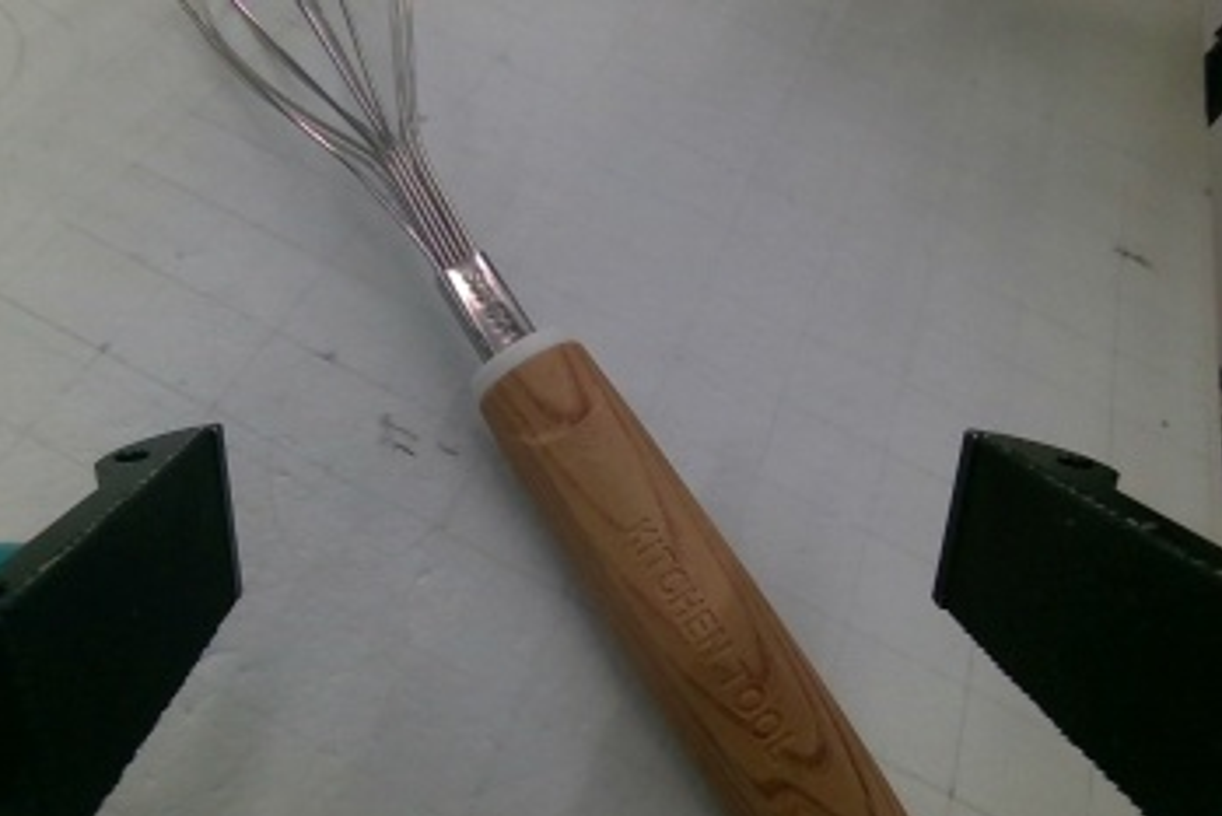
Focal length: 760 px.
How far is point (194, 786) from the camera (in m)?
0.109
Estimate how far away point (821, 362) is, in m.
0.169
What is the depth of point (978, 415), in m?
0.170
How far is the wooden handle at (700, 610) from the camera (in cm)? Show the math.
True size ≈ 2.2 cm
Edge pixels: (634, 654), (751, 577)
Size in the image = √((751 − 634)² + (654 − 577)²) = 140 px
Depth = focal length × true size ÷ size in the image = 760 × 2.2 ÷ 140 = 11.9 cm
